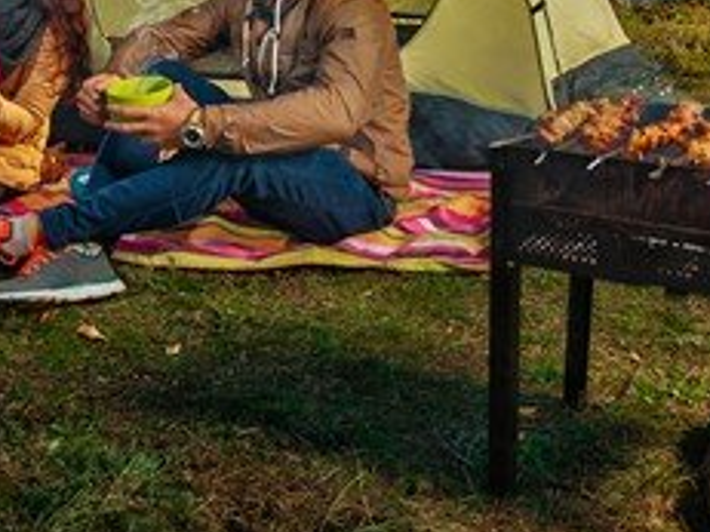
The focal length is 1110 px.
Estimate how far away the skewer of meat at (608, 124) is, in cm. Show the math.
Edge pixels: (581, 142), (644, 102)
True size ≈ 19.2 cm
Size in pixels = sqrt((644 - 581)^2 + (142 - 102)^2) = 75 px
Depth = focal length * true size / size in pixels = 1110 * 19.2 / 75 = 284.2 cm
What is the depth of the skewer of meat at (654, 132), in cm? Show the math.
Edge pixels: (614, 154), (702, 106)
True size ≈ 25.0 cm
Size in pixels = sqrt((702 - 614)^2 + (154 - 106)^2) = 100 px
Depth = focal length * true size / size in pixels = 1110 * 25.0 / 100 = 277.5 cm
